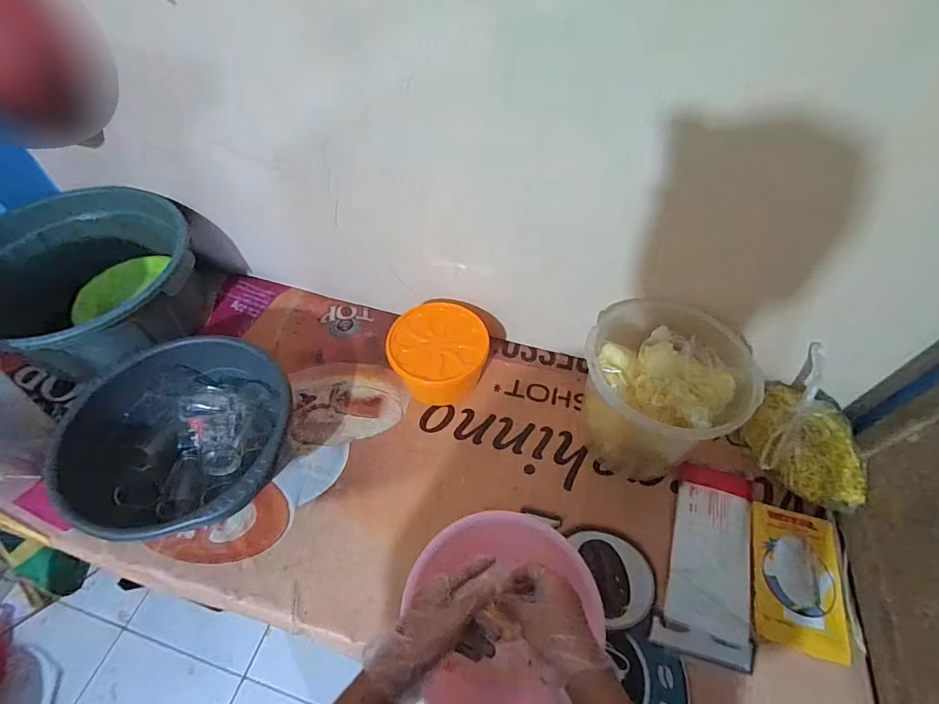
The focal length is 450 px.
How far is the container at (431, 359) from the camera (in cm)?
90.2
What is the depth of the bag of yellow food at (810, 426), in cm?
75.7
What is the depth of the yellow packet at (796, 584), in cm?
69.3
